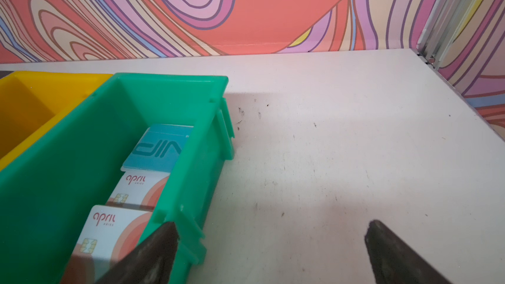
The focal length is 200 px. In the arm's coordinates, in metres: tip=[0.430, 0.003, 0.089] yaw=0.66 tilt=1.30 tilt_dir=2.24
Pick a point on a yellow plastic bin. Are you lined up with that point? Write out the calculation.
Yellow plastic bin: at (40, 96)
Where the gripper would land if lowered vertically: (275, 274)
Error right in the image ≈ -0.258 m
Error up in the image ≈ 0.148 m
Image right, in the arm's axes = (cos(yaw), sin(yaw)) = (cos(0.66), sin(0.66)) = (0.790, 0.613)
Image up, in the arm's axes = (-sin(yaw), cos(yaw)) = (-0.613, 0.790)
Move = error right × image right + error up × image up = -0.258 × (0.790, 0.613) + 0.148 × (-0.613, 0.790) = (-0.295, -0.041) m
New position = tip + move = (0.430, 0.003) + (-0.295, -0.041) = (0.135, -0.038) m
Distance to move = √((-0.295)² + (-0.041)²) = 0.298 m
Lined up (within 0.02 m)? 0.298 ≥ 0.02, so no
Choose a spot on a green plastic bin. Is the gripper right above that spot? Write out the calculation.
Green plastic bin: at (63, 176)
Where the gripper would land if lowered vertically: (275, 274)
Error right in the image ≈ -0.157 m
Error up in the image ≈ 0.050 m
Image right, in the arm's axes = (cos(yaw), sin(yaw)) = (cos(0.66), sin(0.66)) = (0.790, 0.613)
Image up, in the arm's axes = (-sin(yaw), cos(yaw)) = (-0.613, 0.790)
Move = error right × image right + error up × image up = -0.157 × (0.790, 0.613) + 0.050 × (-0.613, 0.790) = (-0.155, -0.057) m
New position = tip + move = (0.430, 0.003) + (-0.155, -0.057) = (0.275, -0.054) m
Distance to move = √((-0.155)² + (-0.057)²) = 0.165 m
Lined up (within 0.02 m)? 0.165 ≥ 0.02, so no
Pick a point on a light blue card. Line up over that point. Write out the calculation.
Light blue card: at (154, 155)
Where the gripper would land if lowered vertically: (275, 274)
Error right in the image ≈ -0.118 m
Error up in the image ≈ 0.091 m
Image right, in the arm's axes = (cos(yaw), sin(yaw)) = (cos(0.66), sin(0.66)) = (0.790, 0.613)
Image up, in the arm's axes = (-sin(yaw), cos(yaw)) = (-0.613, 0.790)
Move = error right × image right + error up × image up = -0.118 × (0.790, 0.613) + 0.091 × (-0.613, 0.790) = (-0.149, 0.000) m
New position = tip + move = (0.430, 0.003) + (-0.149, 0.000) = (0.281, 0.003) m
Distance to move = √((-0.149)² + 0.000²) = 0.149 m
Lined up to begin with (within 0.02 m)? 0.149 ≥ 0.02, so no
